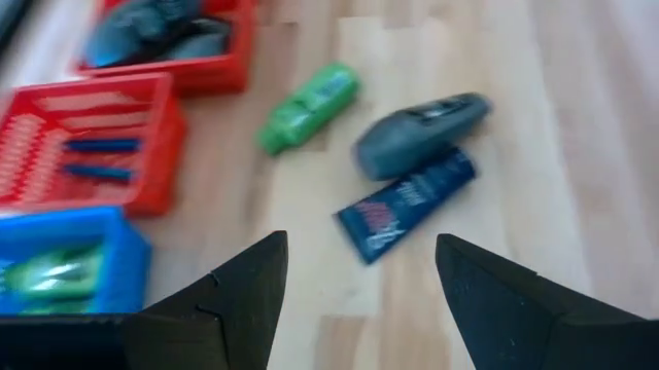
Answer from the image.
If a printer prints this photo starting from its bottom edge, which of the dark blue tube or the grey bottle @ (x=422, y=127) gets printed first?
the dark blue tube

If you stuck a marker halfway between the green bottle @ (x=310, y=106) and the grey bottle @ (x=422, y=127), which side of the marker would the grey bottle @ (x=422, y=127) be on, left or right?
right

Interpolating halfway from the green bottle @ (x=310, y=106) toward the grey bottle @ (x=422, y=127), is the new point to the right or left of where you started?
right

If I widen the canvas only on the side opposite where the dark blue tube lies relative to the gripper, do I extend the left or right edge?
left

